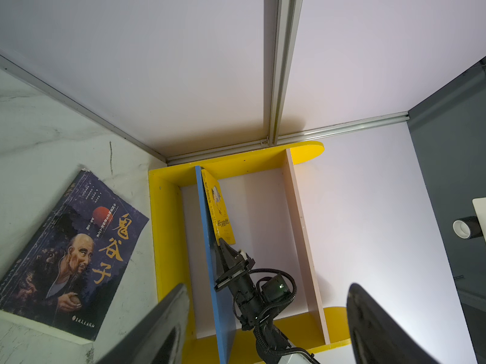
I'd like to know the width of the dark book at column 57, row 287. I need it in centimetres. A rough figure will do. 15 cm
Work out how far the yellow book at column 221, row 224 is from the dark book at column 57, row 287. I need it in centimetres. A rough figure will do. 36 cm
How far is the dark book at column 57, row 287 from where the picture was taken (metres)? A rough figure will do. 0.27 m
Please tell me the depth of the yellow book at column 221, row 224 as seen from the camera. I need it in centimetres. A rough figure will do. 60 cm
